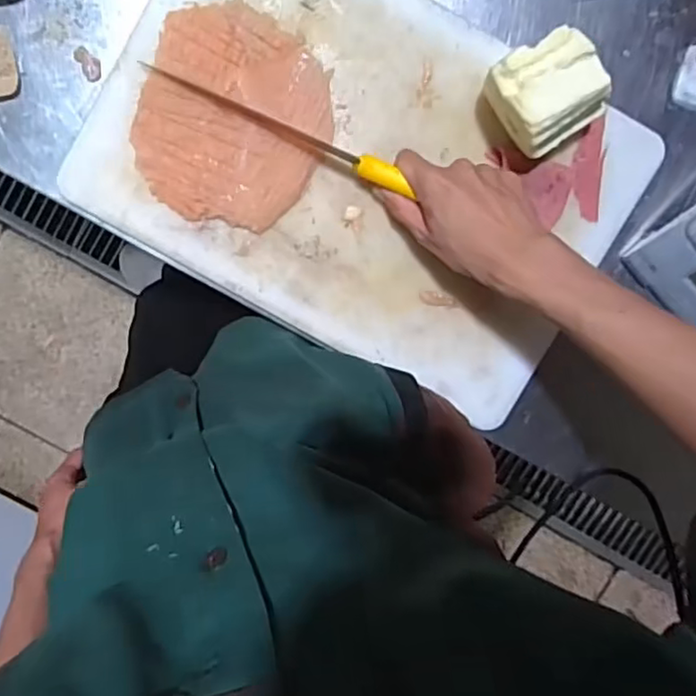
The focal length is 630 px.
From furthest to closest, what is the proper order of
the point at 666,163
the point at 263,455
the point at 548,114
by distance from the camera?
the point at 666,163
the point at 548,114
the point at 263,455

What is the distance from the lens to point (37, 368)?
1.40 metres

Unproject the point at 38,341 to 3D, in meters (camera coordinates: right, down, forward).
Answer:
(-0.703, -0.018, 1.387)

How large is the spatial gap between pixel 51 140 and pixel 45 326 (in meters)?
0.98

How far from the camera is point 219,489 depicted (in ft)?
1.11

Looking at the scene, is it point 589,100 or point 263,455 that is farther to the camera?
point 589,100

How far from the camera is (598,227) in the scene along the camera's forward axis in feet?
1.81

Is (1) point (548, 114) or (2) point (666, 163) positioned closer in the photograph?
(1) point (548, 114)

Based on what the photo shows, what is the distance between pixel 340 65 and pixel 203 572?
40.2cm

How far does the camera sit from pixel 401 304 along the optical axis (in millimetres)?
557

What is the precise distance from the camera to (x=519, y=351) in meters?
0.57

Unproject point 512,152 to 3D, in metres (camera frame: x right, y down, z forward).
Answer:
(0.137, -0.165, 0.517)

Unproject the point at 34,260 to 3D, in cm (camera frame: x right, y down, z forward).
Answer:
(-70.4, -19.9, 134.9)

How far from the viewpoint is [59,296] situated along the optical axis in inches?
54.09

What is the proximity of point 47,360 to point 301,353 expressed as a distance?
3.524 ft

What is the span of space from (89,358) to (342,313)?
3.387 feet

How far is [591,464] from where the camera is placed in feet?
2.03

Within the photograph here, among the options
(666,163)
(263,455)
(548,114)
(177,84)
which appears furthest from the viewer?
(666,163)

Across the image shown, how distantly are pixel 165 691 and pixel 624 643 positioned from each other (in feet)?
0.54

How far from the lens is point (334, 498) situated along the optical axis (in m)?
0.34

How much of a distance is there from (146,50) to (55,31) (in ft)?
0.28

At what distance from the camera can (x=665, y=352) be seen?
15.50 inches

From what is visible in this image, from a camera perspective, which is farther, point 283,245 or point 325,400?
point 283,245
